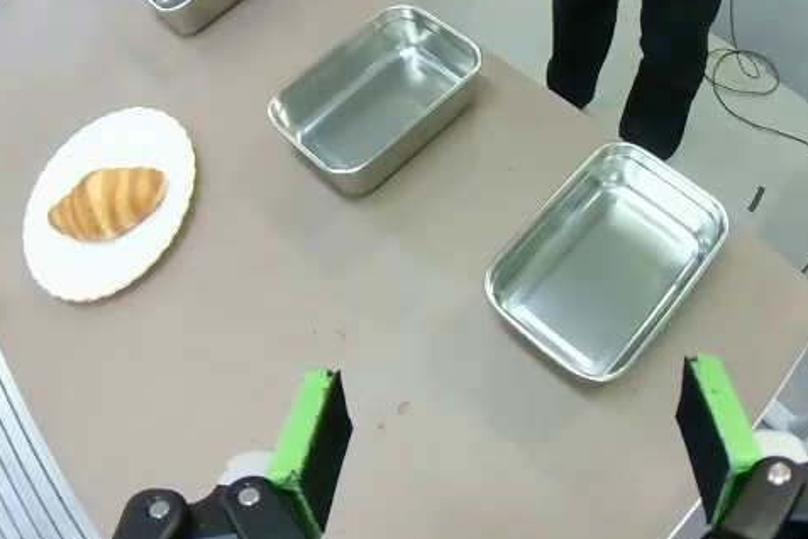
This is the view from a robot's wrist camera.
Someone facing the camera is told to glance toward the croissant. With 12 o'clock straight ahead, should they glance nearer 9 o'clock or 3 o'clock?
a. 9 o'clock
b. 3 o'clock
b.
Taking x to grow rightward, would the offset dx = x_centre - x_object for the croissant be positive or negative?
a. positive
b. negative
a.
